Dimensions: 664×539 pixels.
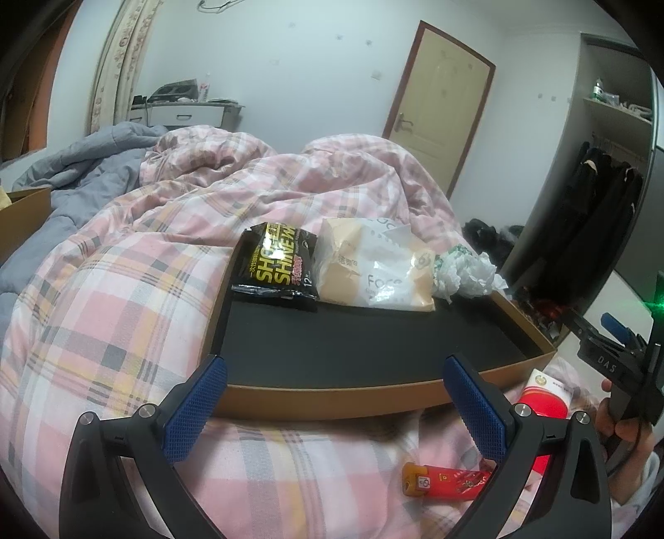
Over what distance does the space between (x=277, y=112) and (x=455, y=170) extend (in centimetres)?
174.7

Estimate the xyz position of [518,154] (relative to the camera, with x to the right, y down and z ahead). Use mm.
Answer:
(1474, -1012, 1482)

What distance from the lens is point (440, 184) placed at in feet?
7.33

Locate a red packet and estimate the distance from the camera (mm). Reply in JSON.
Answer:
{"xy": [448, 483], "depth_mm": 102}

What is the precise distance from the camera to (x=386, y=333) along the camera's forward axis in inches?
8.92

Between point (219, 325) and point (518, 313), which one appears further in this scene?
point (518, 313)

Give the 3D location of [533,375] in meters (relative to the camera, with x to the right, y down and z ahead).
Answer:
(0.178, 0.087, 0.166)

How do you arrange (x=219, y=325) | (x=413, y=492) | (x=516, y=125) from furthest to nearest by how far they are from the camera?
(x=516, y=125) > (x=219, y=325) > (x=413, y=492)

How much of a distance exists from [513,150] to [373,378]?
2.28m

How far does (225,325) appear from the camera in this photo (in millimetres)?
185

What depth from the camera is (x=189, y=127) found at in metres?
0.59

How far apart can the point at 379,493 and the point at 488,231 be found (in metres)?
1.46

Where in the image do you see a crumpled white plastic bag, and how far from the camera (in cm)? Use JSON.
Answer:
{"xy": [469, 274], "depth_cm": 26.7}

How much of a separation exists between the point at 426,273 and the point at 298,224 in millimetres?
209

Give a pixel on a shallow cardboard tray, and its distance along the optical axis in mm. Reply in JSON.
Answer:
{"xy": [332, 392], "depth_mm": 117}

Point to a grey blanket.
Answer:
(62, 174)

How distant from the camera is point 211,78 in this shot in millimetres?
1388

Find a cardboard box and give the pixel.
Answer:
(25, 215)

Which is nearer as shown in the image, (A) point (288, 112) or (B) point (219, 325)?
(B) point (219, 325)

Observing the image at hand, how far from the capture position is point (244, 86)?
1505 millimetres

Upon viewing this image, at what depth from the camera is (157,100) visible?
117.3cm

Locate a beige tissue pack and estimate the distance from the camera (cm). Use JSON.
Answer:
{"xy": [373, 270], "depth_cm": 25.1}

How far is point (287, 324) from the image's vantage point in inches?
8.27
